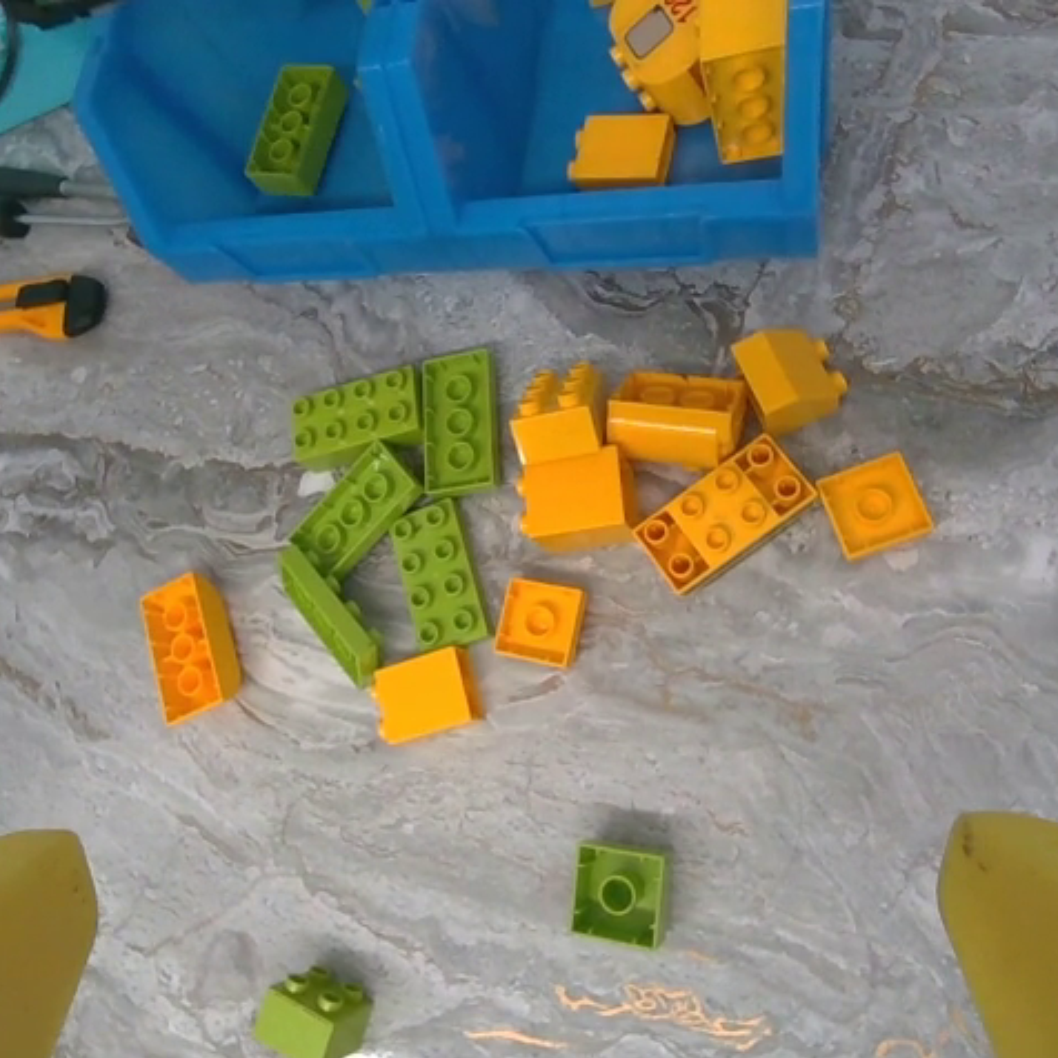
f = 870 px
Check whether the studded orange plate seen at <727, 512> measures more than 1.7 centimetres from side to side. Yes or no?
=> Yes
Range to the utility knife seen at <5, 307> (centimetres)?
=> 50
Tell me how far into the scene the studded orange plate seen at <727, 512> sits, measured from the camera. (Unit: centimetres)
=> 33
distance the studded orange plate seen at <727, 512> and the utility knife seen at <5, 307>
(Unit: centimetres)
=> 43
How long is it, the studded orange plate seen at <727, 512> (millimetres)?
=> 63
